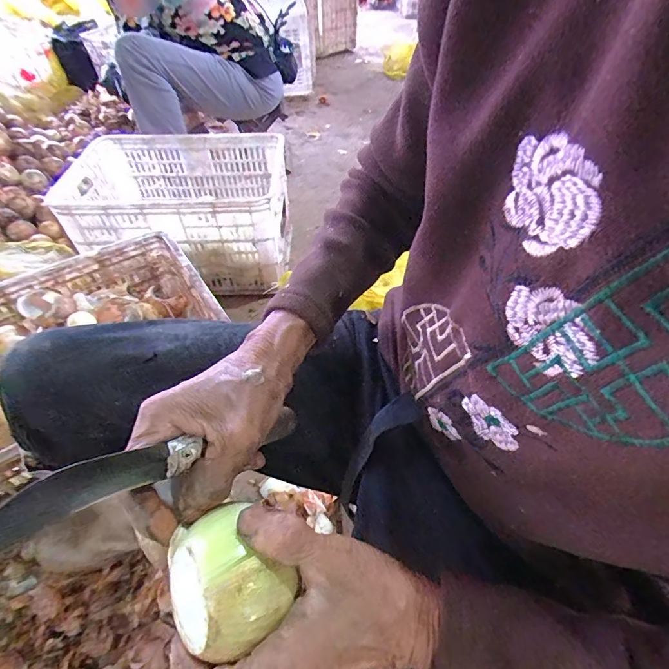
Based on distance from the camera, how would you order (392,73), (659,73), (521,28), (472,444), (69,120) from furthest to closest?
(392,73) > (69,120) > (472,444) > (521,28) > (659,73)

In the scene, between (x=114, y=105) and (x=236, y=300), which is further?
(x=114, y=105)

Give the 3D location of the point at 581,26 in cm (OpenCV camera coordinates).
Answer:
(8.5, -10.6, 13.8)

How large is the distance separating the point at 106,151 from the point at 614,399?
1.286 metres

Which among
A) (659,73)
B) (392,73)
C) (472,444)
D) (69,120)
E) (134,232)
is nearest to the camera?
(659,73)

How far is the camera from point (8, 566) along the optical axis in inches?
25.09

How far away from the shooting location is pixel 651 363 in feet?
0.445

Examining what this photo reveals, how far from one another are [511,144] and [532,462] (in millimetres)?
150

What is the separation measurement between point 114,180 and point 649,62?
4.252ft

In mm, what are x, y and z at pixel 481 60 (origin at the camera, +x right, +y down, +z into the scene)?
(62, -115, 168)

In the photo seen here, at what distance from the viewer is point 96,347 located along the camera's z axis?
0.334 metres

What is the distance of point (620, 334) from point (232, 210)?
85.0 centimetres

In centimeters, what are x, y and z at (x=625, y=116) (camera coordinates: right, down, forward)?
(9.1, -6.8, 12.5)

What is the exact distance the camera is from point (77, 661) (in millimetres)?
566

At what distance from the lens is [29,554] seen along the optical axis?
65.1cm

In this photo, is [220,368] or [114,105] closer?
[220,368]

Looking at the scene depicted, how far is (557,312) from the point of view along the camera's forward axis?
0.156m

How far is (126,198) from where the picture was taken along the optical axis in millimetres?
1214

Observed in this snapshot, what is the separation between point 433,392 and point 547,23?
0.178m

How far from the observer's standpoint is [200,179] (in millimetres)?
1163

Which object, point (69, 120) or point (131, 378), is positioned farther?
point (69, 120)

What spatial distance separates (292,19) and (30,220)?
49.57 inches

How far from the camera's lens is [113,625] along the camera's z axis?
0.598 meters
